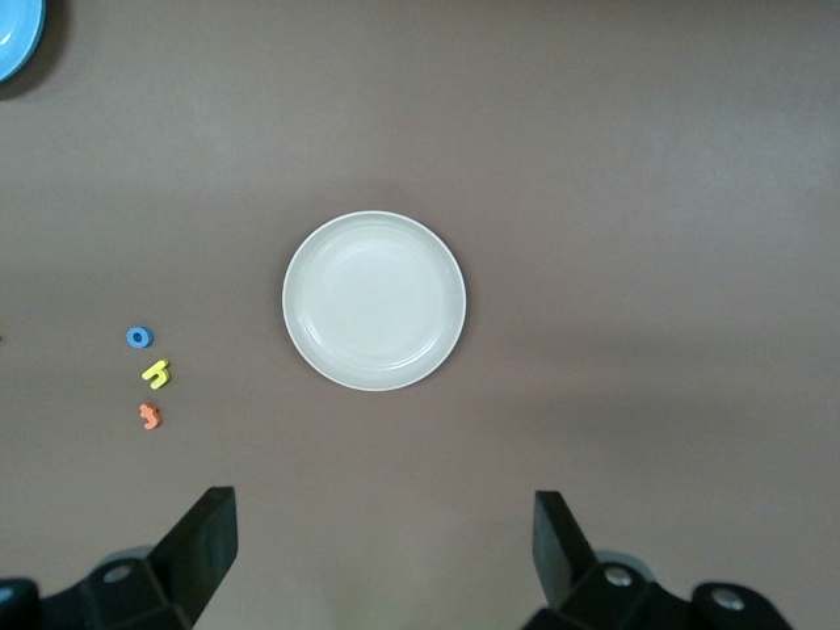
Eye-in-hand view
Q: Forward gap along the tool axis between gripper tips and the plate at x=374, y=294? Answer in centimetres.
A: 41.3
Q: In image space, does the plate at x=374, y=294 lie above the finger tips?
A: yes
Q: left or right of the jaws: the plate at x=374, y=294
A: left
